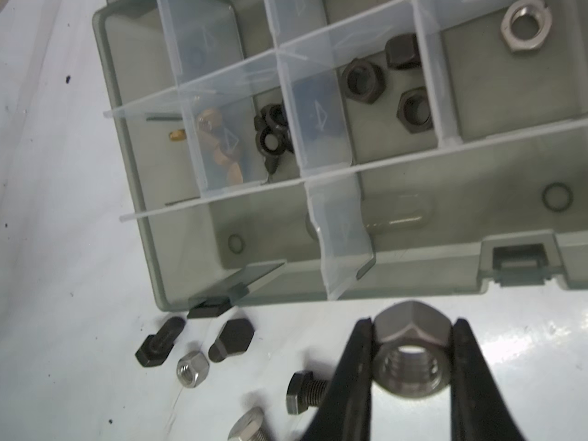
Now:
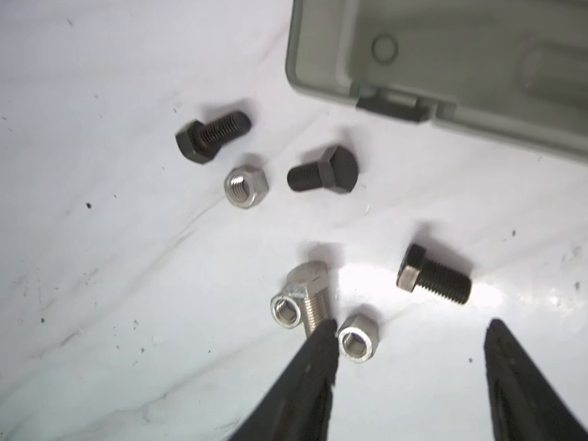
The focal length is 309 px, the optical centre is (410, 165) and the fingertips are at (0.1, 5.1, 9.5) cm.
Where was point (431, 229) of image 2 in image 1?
[310, 354]
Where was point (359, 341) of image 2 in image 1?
out of view
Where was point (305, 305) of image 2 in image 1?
out of view
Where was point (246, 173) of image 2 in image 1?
[187, 360]
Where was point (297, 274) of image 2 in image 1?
[235, 427]
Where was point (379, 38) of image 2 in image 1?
[231, 238]
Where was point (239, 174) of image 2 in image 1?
[184, 363]
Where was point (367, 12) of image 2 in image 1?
[219, 226]
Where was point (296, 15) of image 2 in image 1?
[153, 267]
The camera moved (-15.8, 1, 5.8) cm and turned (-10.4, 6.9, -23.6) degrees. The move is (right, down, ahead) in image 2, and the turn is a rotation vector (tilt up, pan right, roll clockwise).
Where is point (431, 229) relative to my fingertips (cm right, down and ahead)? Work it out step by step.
Match in image 1: (310, 354)
Lens distortion: small
With the camera's turn undone = (310, 354) rotated by (10.4, -6.9, 23.6) degrees = (221, 234)
Parallax in x = 221 - 431 = -210 px
Pixels from centre = 221 - 410 = -189 px
Depth = (focal length × move right - pixels from centre × move ahead) / parallax = (309 × (-15.8) - (-189) × 5.8) / (-210) = (-4882.2 - (-1096.2)) / (-210) = -3786 / (-210) = 18.0 cm
Right of the camera ≈ 1.2 cm
Down from the camera ≈ 3.5 cm
Offset = (right, down, depth) - fingertips = (1.2, 3.5, 18.0) - (0.1, 5.1, 9.5) = (1.1, -1.6, 8.5) cm
Between the fingers? no
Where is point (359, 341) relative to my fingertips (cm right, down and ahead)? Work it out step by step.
Match in image 1: out of view, so can't triangulate
Depth ≈ 20.2 cm
Right of the camera ≈ -3.3 cm
Down from the camera ≈ 10.8 cm
Offset = (right, down, depth) - fingertips = (-3.3, 10.8, 20.2) - (0.1, 5.1, 9.5) = (-3.4, 5.7, 10.7) cm
Between the fingers? no
